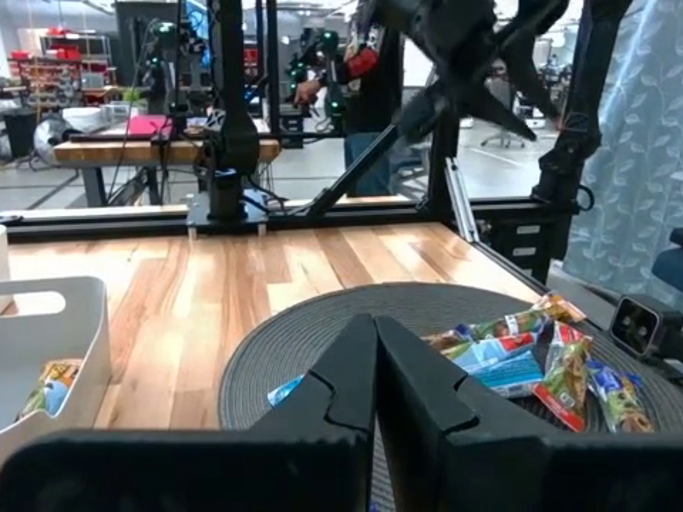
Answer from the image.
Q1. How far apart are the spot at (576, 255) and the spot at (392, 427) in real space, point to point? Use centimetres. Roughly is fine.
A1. about 309 cm

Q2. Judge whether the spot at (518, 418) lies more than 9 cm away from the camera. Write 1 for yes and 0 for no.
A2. 0

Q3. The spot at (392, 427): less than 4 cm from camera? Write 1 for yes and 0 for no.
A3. 0

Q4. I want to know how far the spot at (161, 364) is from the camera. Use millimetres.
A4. about 417 mm

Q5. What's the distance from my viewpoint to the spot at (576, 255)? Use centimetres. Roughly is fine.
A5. about 282 cm

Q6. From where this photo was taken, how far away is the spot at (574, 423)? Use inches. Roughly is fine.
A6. about 13 in

